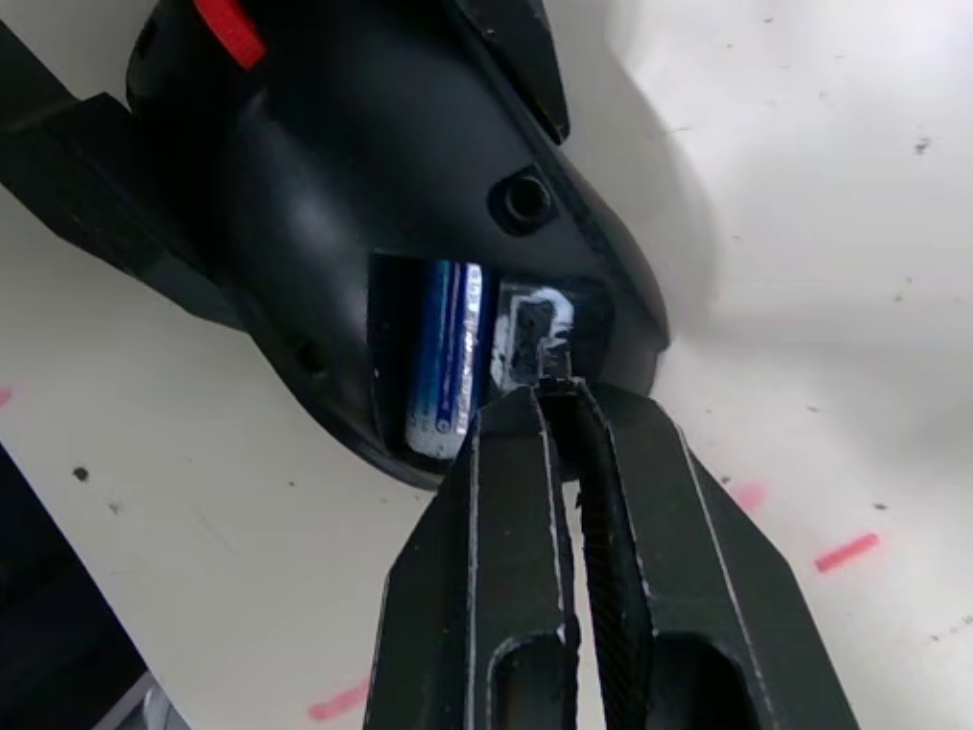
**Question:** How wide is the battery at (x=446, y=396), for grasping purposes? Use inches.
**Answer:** 0.4 in

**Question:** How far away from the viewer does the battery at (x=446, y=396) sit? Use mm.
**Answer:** 121 mm

